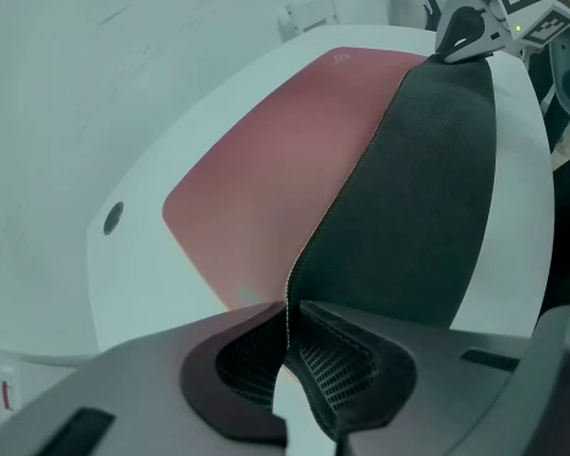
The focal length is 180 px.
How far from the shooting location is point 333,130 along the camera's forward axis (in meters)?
0.169

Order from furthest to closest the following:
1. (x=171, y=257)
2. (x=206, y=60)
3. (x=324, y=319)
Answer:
1. (x=206, y=60)
2. (x=171, y=257)
3. (x=324, y=319)

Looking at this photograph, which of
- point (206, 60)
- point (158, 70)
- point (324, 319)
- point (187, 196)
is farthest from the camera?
point (206, 60)

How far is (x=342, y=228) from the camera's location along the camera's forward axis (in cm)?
12.9

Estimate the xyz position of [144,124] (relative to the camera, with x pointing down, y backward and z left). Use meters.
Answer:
(-0.279, -0.390, 0.389)

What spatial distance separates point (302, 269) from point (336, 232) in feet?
0.117

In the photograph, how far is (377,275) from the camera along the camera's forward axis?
11.7cm

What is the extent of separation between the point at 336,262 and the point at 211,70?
2.151 ft

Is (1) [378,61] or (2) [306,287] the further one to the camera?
(1) [378,61]

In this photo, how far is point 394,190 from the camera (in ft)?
0.418

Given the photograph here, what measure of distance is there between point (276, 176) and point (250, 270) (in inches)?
3.46

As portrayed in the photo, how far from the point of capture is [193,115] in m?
0.328

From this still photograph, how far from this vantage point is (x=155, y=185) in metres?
0.254

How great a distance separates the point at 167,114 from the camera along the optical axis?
0.421 metres

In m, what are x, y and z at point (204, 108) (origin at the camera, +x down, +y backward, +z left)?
(-0.250, -0.325, 0.172)

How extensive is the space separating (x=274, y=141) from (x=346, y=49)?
11.31 inches

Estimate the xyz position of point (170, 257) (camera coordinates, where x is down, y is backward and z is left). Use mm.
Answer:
(33, -178, 122)

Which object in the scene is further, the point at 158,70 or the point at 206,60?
the point at 206,60

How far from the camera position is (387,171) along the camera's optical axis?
132 mm

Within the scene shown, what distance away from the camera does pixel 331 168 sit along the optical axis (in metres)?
0.151

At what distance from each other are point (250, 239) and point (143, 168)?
0.323 m

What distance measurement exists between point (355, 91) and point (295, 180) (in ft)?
0.509

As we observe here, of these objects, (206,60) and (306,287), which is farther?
(206,60)
